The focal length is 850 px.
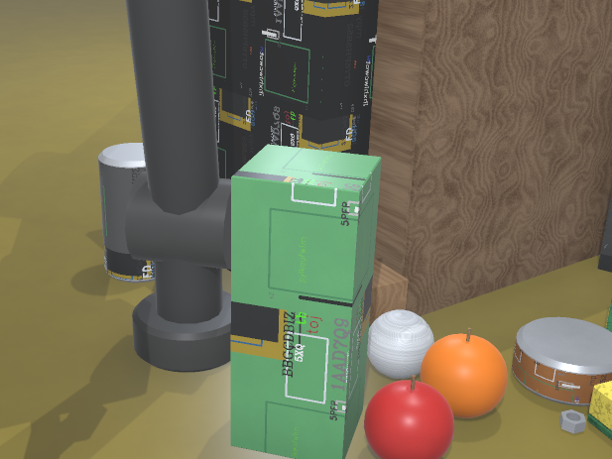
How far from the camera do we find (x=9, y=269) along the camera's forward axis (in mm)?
831

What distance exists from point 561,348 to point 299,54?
1.020 feet

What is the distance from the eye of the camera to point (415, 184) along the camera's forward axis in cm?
71.1

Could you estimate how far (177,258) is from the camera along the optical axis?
648 millimetres

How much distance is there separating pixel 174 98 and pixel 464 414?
0.302m

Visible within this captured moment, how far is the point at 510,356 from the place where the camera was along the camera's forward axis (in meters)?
0.713

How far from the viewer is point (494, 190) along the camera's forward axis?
30.55 inches

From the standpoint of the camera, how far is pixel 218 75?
78.3cm

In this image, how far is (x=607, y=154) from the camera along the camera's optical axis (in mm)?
863

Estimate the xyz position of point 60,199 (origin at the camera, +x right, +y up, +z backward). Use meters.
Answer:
(-0.293, 0.036, -1.011)

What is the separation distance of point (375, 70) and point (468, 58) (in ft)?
0.251

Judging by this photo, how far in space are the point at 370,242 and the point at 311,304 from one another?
0.204 feet

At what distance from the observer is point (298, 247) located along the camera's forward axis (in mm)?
516

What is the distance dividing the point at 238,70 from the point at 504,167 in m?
0.254

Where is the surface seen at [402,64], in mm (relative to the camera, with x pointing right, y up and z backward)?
(77, 132, -688)

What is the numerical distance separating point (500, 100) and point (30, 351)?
0.448 metres

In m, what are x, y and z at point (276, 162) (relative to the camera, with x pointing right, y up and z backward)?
(-0.019, 0.043, -0.538)

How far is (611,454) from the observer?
59.4 cm
